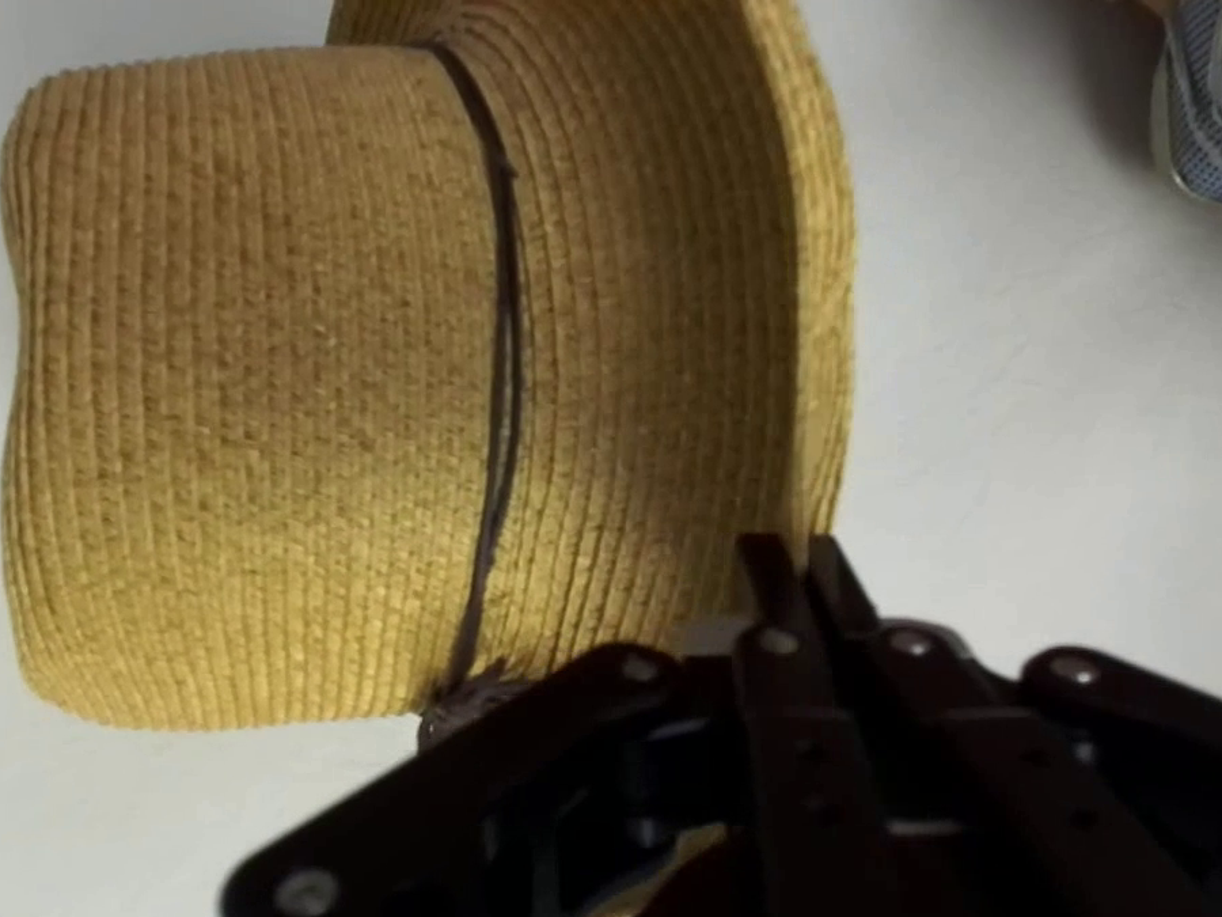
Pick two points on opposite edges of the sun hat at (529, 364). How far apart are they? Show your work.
Actual span ~ 14.1 cm
Endpoints: (18, 364), (849, 364)
Span in the image = 849 - 18 = 831 px
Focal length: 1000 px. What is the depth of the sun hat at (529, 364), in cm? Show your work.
Depth = focal length * actual span / span in the image = 1000 * 14.1 / 831 = 17.0 cm
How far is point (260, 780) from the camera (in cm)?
50.1
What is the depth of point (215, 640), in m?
0.181
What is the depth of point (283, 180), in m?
0.180
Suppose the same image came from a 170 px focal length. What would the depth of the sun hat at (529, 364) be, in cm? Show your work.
Depth = focal length * actual span / span in the image = 170 * 14.1 / 831 = 2.9 cm
